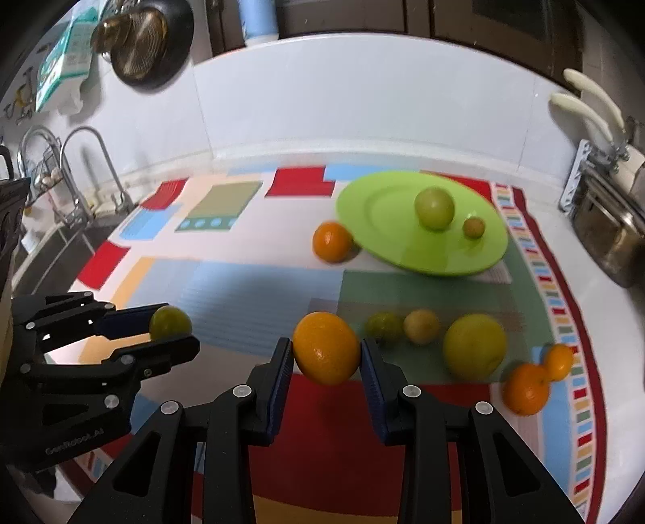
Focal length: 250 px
<question>Which way should the wrist camera pan, left or right, to bring the big yellow-green fruit near [475, 339] to the middle of the image?</question>
<answer>right</answer>
<question>If the picture were rotated 270 degrees clockwise, would the smaller orange near [332, 242] appear above or below the big yellow-green fruit near [475, 339]?</question>
<answer>below</answer>
